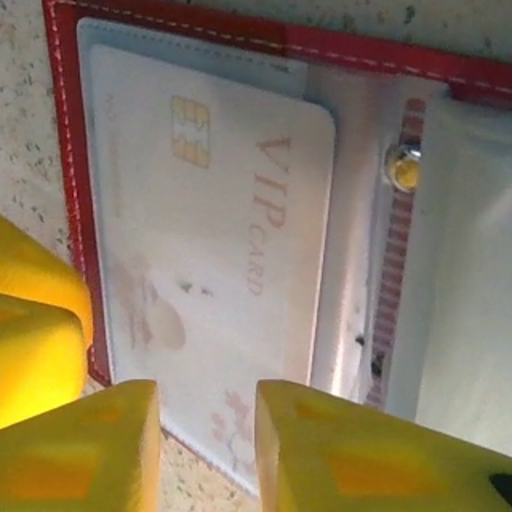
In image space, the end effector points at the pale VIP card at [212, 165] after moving up.
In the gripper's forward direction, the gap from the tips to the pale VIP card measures 0.04m.
